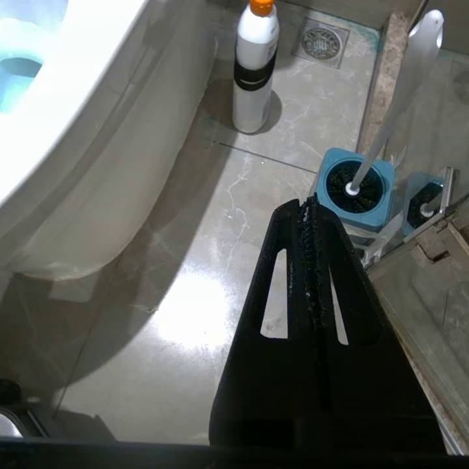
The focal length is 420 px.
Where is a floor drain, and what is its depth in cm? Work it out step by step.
Location: (320, 40)
Endpoints: (302, 36), (339, 50)
Size in pixels = √((339 - 302)² + (50 - 36)²) = 40 px
Physical size ≈ 7.9 cm
Distance = focal length · physical size / size in pixels = 420 · 7.9 / 40 = 83.0 cm
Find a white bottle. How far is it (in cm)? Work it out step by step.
Location: (256, 49)
Endpoints: (234, 64), (273, 67)
Size in pixels = √((273 - 234)² + (67 - 64)²) = 39 px
Physical size ≈ 5.6 cm
Distance = focal length · physical size / size in pixels = 420 · 5.6 / 39 = 60.3 cm
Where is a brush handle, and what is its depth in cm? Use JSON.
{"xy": [426, 33], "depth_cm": 33.2}
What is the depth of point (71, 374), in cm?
62.5
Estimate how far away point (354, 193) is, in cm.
57.8
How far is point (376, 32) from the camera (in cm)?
86.8
